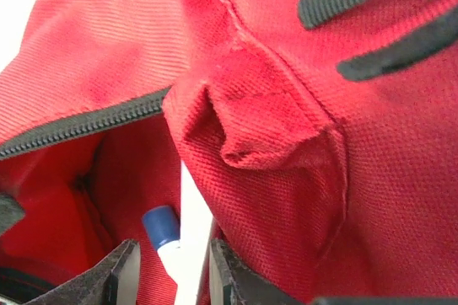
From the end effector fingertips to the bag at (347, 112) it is 3.5 inches.
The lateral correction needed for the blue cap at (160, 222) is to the left.
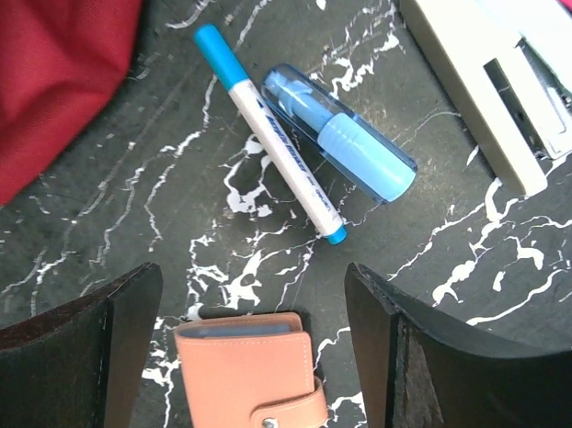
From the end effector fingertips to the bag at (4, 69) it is 4.5 inches.
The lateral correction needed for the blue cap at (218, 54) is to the left.
